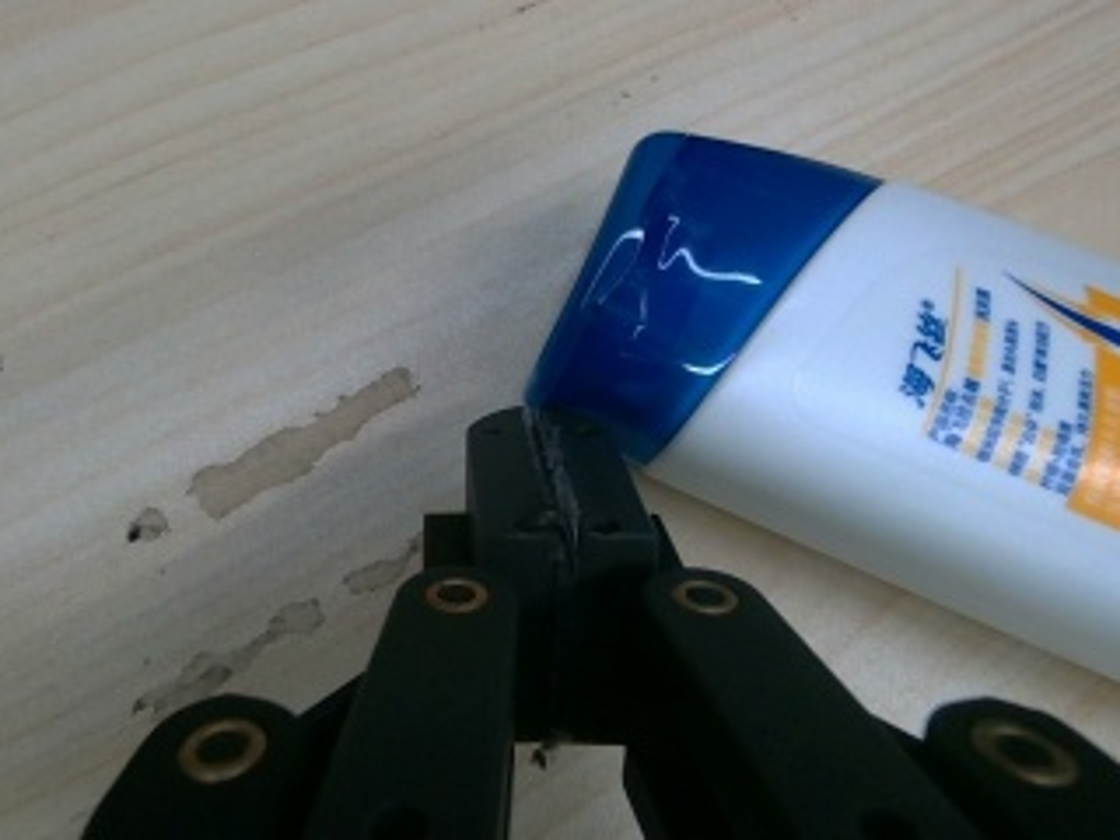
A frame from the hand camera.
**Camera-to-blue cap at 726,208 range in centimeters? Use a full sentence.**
From the lens, the blue cap at 726,208 is about 10.5 centimeters away.

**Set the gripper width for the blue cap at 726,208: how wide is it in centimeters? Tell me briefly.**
In reality, the blue cap at 726,208 is 2.5 centimeters wide.

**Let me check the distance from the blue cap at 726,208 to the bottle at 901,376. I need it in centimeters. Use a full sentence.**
The real-world distance between the blue cap at 726,208 and the bottle at 901,376 is approximately 3.2 centimeters.

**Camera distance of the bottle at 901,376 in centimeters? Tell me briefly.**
The bottle at 901,376 sits 9.8 centimeters from the camera.

